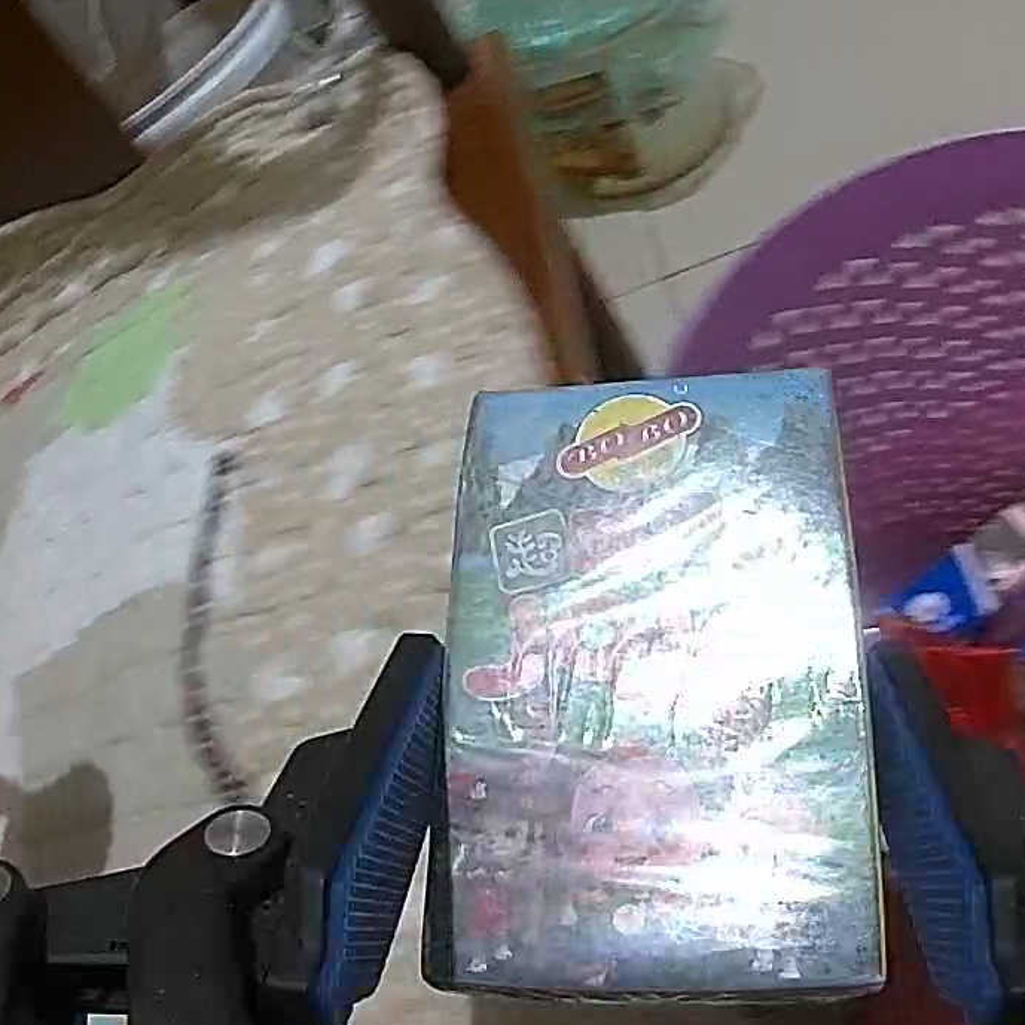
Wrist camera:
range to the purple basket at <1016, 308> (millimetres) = 291
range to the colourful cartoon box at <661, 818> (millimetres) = 97
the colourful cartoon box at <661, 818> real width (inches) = 2.0
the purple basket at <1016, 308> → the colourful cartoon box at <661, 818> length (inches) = 9.6
